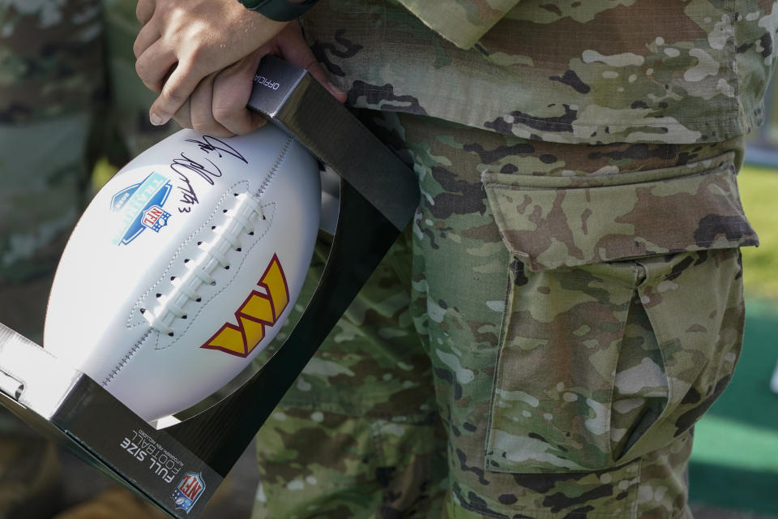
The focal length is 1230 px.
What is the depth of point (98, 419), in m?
0.818
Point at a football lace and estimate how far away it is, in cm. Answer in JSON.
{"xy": [205, 264], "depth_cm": 87.8}
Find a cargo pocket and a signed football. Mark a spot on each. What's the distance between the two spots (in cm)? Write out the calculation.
Cargo pocket: pixel (613, 311), depth ≈ 89.5 cm
Signed football: pixel (185, 268), depth ≈ 87.6 cm
Offset in the image plane ≈ 30.9 cm
Depth offset = 89.5 - 87.6 = 1.9 cm
Total distance = √(offset in the image plane² + depth offset²) = √(30.9² + 1.9²) = 31.0 cm
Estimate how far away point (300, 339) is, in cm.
95.0
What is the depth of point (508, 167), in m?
0.895
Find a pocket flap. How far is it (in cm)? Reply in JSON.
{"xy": [617, 213], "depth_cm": 87.8}
